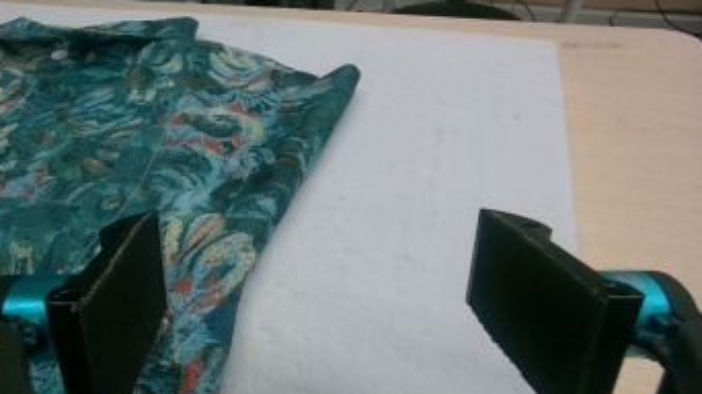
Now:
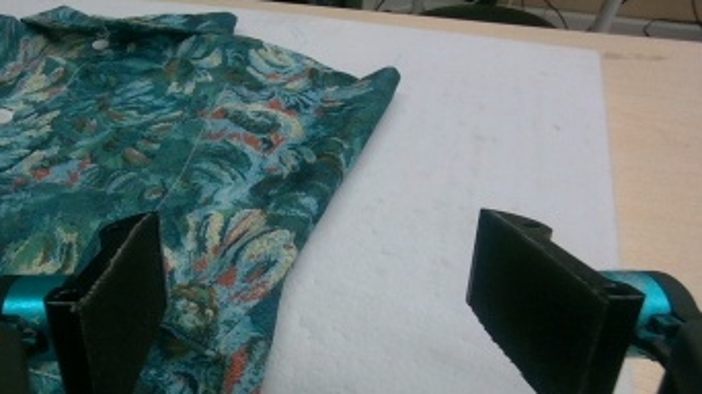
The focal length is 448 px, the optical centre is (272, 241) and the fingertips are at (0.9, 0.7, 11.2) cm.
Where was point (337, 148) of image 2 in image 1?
[296, 148]
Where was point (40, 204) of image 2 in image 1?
out of view
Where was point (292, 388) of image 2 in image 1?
out of view
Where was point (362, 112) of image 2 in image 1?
[321, 111]
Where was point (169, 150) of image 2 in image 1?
[128, 159]
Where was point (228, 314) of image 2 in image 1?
[183, 322]
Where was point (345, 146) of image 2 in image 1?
[305, 146]
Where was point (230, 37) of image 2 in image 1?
[191, 42]
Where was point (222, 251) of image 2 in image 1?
[180, 258]
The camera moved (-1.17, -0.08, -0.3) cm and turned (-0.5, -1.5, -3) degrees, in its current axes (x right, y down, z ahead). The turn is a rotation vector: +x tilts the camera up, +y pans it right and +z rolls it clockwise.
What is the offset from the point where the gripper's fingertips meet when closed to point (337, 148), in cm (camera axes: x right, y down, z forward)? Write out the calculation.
Match in image 1: (296, 148)
Lens distortion: small
With the camera's turn undone = (296, 148) rotated by (0.5, 1.5, 3) degrees = (313, 145)
Shift in x = 313 - 337 = -24 px
Pixels from centre = 313 - 272 = 41 px
Depth = (focal length * move right - pixels from centre * move ahead) / shift = (448 * (-1.17) - 41 * (-0.3)) / (-24) = (-524.16 - (-12.3)) / (-24) = -511.86 / (-24) = 21.3 cm
Right of the camera = (x - centre x) * depth / focal length = (337 - 272) * 21.3 / 448 = 3.1 cm
Down from the camera = (y - centre y) * depth / focal length = (148 - 241) * 21.3 / 448 = -4.4 cm
Offset = (right, down, depth) - fingertips = (3.1, -4.4, 21.3) - (0.9, 0.7, 11.2) = (2.2, -5.1, 10.1) cm
If I closed now, would that point be between the fingertips? no
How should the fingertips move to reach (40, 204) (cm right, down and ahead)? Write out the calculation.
Match in image 1: out of view, so can't triangulate
Estimated depth ~ 20.5 cm
Right of the camera = (x - centre x) * depth / focal length = (40 - 272) * 20.5 / 448 = -10.6 cm
Down from the camera = (y - centre y) * depth / focal length = (204 - 241) * 20.5 / 448 = -1.7 cm
Offset = (right, down, depth) - fingertips = (-10.6, -1.7, 20.5) - (0.9, 0.7, 11.2) = (-11.5, -2.4, 9.3) cm
If I closed now, would that point be between the fingertips? no
